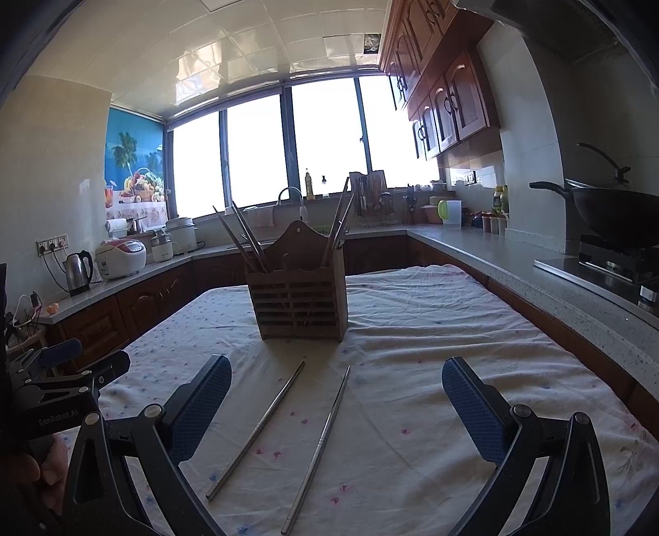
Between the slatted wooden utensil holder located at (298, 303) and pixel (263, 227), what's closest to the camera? slatted wooden utensil holder located at (298, 303)
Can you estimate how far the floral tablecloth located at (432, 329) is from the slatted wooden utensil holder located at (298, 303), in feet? 0.7
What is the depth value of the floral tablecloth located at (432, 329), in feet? 1.2
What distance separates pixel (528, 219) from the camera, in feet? 2.2
